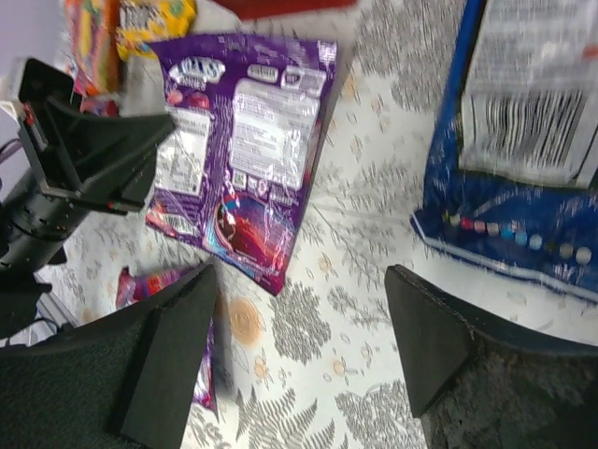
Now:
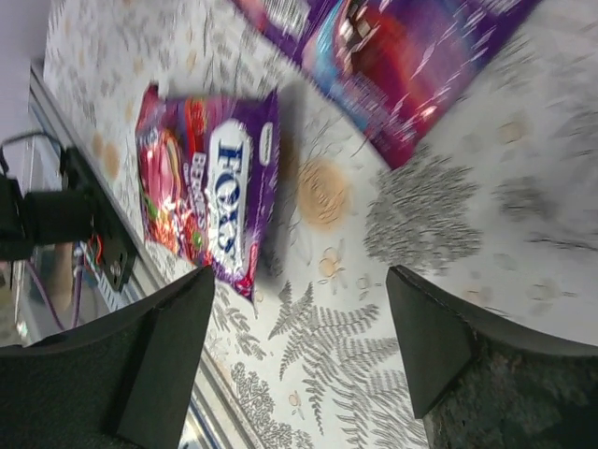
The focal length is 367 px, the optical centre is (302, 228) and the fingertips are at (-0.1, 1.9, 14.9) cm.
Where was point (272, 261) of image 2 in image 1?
[226, 376]
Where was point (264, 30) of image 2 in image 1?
[176, 236]
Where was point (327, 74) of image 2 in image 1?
[221, 252]
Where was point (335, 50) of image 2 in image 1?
[220, 240]
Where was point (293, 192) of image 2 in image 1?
[228, 323]
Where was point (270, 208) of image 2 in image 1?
[212, 338]
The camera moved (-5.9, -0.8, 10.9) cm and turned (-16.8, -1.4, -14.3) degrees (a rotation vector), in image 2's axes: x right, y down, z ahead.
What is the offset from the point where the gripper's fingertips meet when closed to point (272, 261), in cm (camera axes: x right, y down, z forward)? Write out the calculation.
Match in image 1: (226, 376)
Lens distortion: small
Corrected for the turn = (226, 376) rotated by (16.8, 1.4, 14.3) degrees = (221, 242)
Disparity in x = 221 - 272 = -51 px
Pixels from centre = 221 - 302 = -81 px
Depth = (focal length * move right - pixels from centre * move ahead) / disparity = (367 * (-5.9) - (-81) * 10.9) / (-51) = (-2165.3 - (-882.9)) / (-51) = -1282.4 / (-51) = 25.1 cm
Right of the camera = (x - centre x) * depth / focal length = (272 - 302) * 25.1 / 367 = -2.1 cm
Down from the camera = (y - centre y) * depth / focal length = (261 - 228) * 25.1 / 367 = 2.3 cm
From the fingertips = (right, down, depth) - fingertips = (-2.1, 2.3, 25.1) - (-0.1, 1.9, 14.9) = (-2.0, 0.4, 10.2) cm
Would the fingertips close on that exact spot? no
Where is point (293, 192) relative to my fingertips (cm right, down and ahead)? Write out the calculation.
Match in image 1: (228, 323)
Lens distortion: small
Corrected for the turn = (228, 323) rotated by (16.8, 1.4, 14.3) degrees = (232, 195)
Disparity in x = 232 - 293 = -61 px
Pixels from centre = 232 - 302 = -70 px
Depth = (focal length * move right - pixels from centre * move ahead) / disparity = (367 * (-5.9) - (-70) * 10.9) / (-61) = (-2165.3 - (-763)) / (-61) = -1402.3 / (-61) = 23.0 cm
Right of the camera = (x - centre x) * depth / focal length = (293 - 302) * 23.0 / 367 = -0.6 cm
Down from the camera = (y - centre y) * depth / focal length = (192 - 228) * 23.0 / 367 = -2.3 cm
From the fingertips = (right, down, depth) - fingertips = (-0.6, -2.3, 23.0) - (-0.1, 1.9, 14.9) = (-0.5, -4.2, 8.1) cm
Would the fingertips close on that exact spot? no
